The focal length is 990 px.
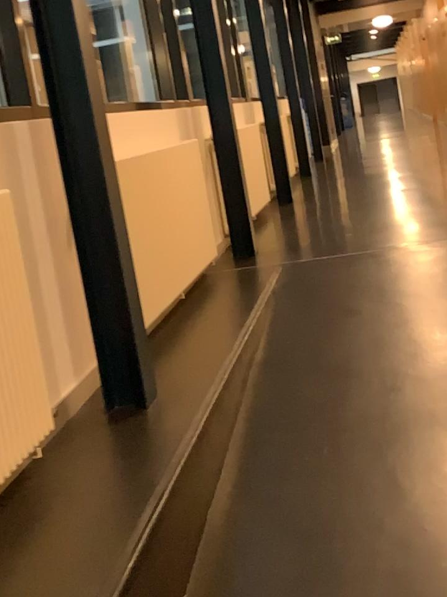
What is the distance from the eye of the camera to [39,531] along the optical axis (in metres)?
2.53

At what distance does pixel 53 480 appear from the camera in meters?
2.88

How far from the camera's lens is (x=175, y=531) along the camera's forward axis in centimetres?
277

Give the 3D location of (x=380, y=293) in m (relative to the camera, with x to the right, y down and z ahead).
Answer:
(0.78, -0.03, 5.00)

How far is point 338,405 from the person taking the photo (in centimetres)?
375

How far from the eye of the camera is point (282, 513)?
119 inches

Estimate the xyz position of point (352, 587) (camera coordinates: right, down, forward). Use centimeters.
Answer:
(32, 73, 259)

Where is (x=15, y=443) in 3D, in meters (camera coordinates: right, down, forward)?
(-0.57, 0.40, 2.76)

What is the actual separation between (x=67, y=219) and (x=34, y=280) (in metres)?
0.25

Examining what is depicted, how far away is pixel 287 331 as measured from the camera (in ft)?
15.4

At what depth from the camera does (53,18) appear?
3289mm

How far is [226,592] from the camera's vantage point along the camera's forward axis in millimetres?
2677

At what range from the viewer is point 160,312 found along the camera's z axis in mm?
4487
